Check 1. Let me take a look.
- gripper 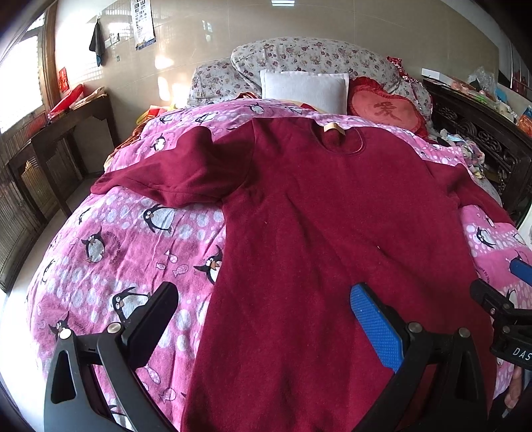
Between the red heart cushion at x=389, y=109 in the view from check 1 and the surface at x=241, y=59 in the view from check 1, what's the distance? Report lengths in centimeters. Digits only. 74.2
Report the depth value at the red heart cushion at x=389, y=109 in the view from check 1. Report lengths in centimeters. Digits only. 67.9
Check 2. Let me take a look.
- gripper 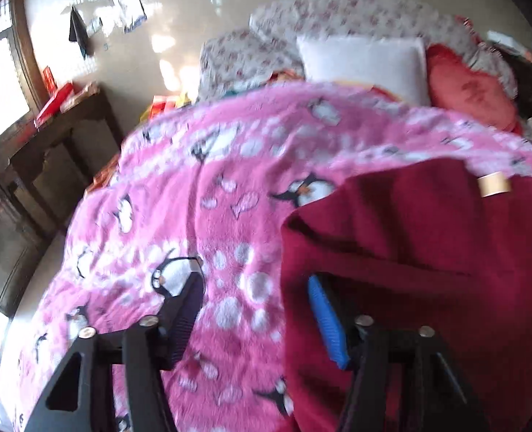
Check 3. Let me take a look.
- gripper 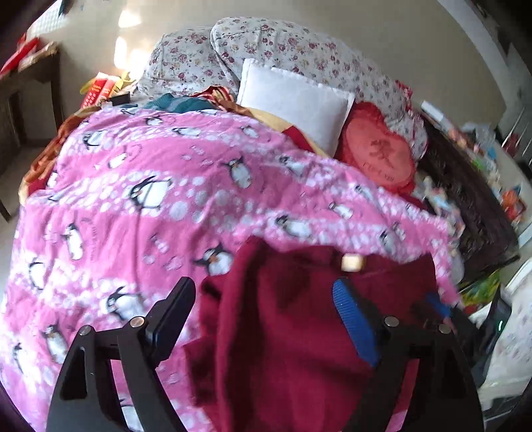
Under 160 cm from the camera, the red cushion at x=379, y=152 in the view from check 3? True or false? true
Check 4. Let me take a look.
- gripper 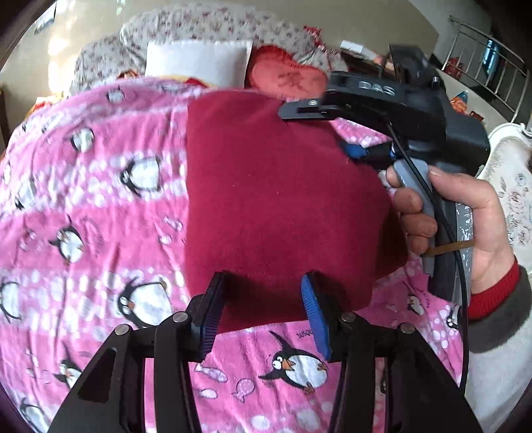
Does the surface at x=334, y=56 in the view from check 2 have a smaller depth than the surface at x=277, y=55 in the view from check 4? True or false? true
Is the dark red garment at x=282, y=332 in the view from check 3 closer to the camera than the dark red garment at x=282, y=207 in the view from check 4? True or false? false
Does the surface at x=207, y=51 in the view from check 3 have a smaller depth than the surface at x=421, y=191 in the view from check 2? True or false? false
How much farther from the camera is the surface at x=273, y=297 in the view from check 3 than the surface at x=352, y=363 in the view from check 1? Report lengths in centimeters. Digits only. 6.3
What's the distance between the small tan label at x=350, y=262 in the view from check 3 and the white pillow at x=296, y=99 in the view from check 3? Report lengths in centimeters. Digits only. 53.4
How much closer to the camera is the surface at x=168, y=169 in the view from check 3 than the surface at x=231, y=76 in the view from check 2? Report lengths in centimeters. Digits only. 43.8
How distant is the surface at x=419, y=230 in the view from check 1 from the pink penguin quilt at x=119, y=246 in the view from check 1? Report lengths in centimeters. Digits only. 40.6
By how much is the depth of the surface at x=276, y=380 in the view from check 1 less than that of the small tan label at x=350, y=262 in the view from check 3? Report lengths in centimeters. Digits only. 11.5
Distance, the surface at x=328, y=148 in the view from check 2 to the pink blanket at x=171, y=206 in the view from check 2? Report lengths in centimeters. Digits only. 14.4
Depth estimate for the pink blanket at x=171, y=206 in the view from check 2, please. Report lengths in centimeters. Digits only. 16.8
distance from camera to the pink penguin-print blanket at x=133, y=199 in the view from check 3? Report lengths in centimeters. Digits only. 19.8
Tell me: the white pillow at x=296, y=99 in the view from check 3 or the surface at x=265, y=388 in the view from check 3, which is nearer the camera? surface at x=265, y=388 in the view from check 3
